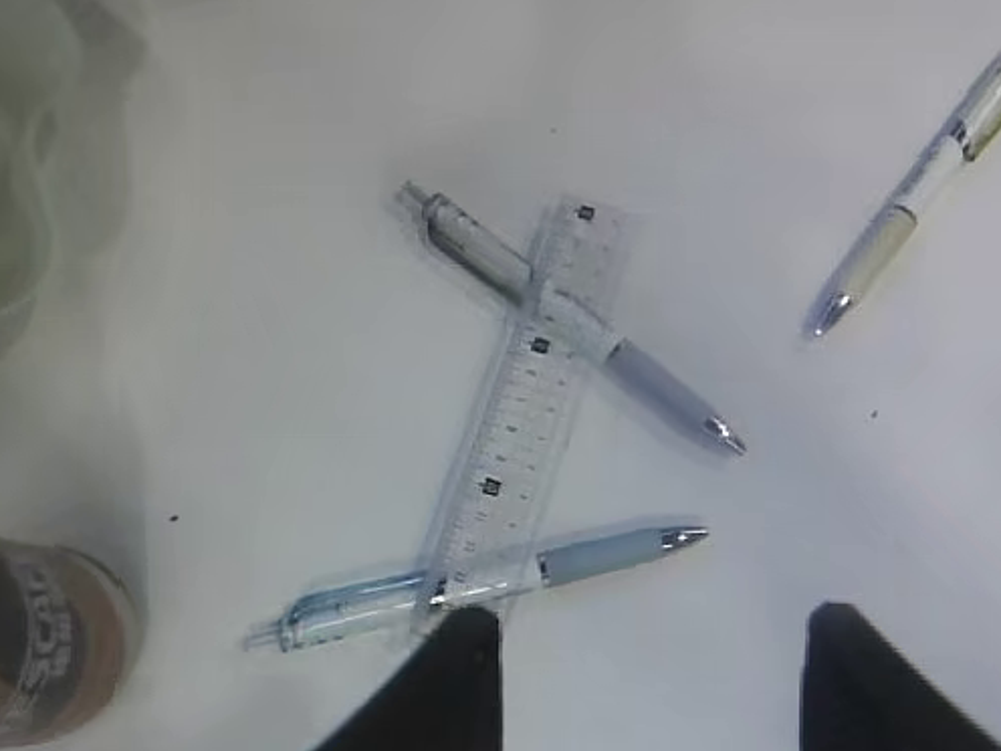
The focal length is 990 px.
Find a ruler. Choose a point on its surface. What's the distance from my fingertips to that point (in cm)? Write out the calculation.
Where the fingertips would meet: at (655, 677), depth ~ 12.0 cm
Ruler: at (495, 507), depth ~ 32.7 cm
Ahead = object depth - fingertip depth = 32.7 - 12.0 = 20.7 cm
Right of the fingertips ~ -4.9 cm
Down from the fingertips ~ -0.2 cm
Distance = sqrt(ahead**2 + right**2 + down**2) = sqrt(20.7**2 + (-4.9)**2 + (-0.2)**2) = 21.3 cm
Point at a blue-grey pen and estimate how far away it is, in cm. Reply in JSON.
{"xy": [455, 231], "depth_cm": 34.2}
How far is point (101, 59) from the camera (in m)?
0.359
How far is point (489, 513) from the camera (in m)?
0.326
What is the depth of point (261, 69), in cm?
36.1
